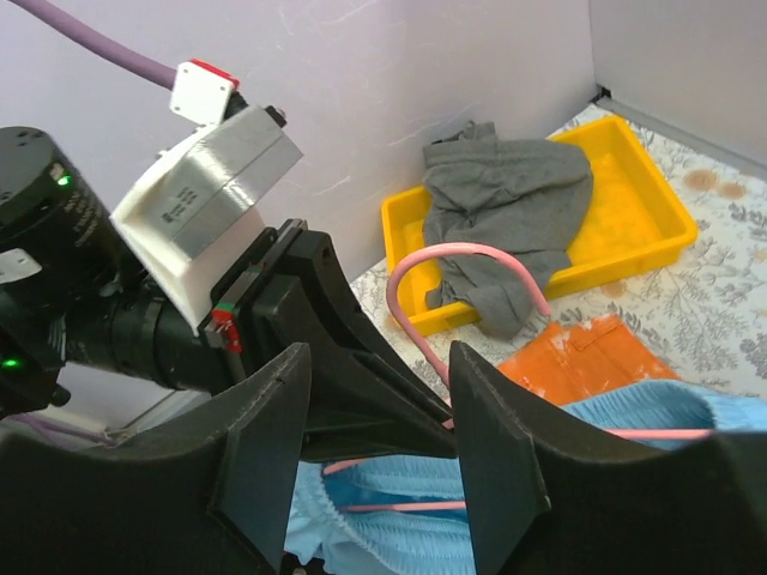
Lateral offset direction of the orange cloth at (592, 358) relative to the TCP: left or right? Right.
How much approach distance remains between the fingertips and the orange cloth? 19.8 centimeters.
